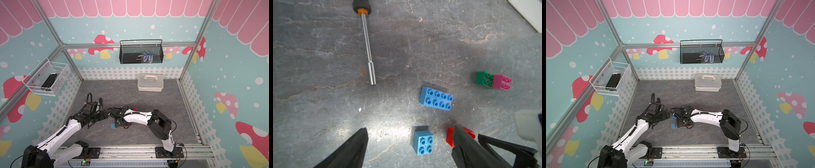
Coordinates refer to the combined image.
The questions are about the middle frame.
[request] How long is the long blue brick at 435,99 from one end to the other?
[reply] 67mm
